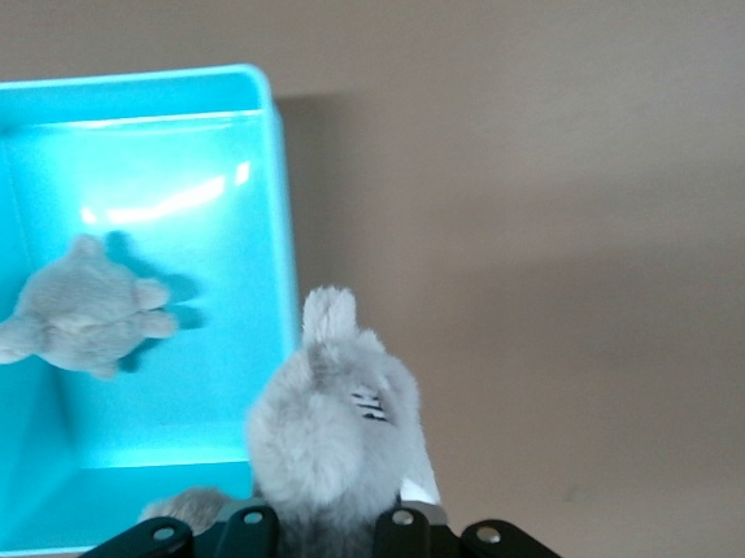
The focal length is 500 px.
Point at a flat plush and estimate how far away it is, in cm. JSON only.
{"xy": [79, 313], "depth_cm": 35.6}
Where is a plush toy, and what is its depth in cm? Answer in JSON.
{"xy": [331, 427], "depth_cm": 12.1}
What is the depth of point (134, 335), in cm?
38.8
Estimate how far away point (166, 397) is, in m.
0.45
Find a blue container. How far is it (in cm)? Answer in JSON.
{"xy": [160, 406], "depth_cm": 44.8}
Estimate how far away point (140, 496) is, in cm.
41.9
